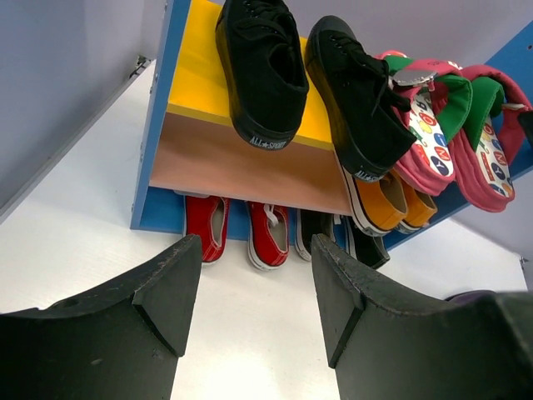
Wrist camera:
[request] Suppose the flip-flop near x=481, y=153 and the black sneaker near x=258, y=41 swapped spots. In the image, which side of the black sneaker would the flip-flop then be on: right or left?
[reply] left
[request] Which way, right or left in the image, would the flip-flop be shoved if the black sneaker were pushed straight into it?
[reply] right
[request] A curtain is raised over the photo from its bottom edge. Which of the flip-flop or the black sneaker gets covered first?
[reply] the flip-flop
